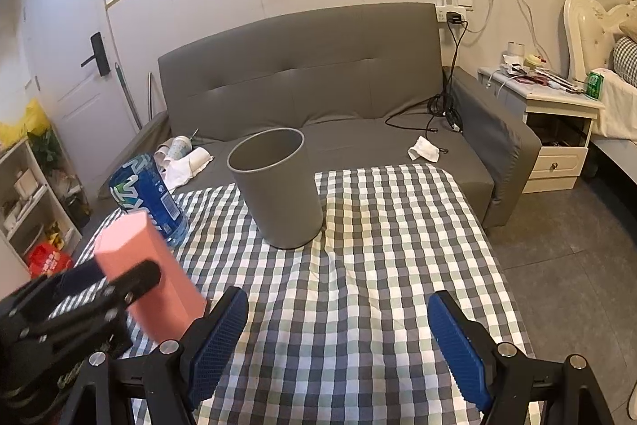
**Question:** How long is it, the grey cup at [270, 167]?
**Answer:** Around 4.6 in long.

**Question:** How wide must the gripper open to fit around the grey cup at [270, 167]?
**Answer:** Approximately 2.5 in.

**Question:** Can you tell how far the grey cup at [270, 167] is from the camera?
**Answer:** Depth: 8.0 in.

